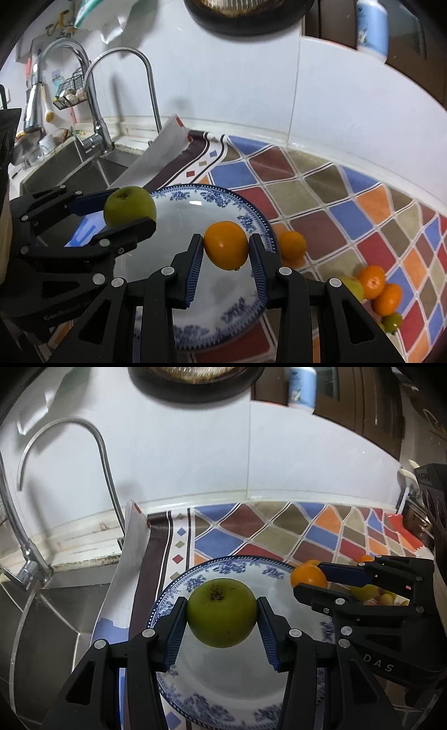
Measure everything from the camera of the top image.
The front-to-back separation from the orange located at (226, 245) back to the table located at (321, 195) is 14.6cm.
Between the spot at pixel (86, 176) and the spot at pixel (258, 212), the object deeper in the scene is the spot at pixel (86, 176).
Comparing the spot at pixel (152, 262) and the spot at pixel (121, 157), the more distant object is the spot at pixel (121, 157).
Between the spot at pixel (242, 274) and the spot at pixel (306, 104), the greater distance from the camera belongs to the spot at pixel (306, 104).
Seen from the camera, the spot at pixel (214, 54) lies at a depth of 24.2cm.
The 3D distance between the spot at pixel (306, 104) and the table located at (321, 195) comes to 15.7cm.
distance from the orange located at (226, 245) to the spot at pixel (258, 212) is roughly 11.4cm
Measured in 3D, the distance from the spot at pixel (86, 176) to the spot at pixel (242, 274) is 46.2cm.
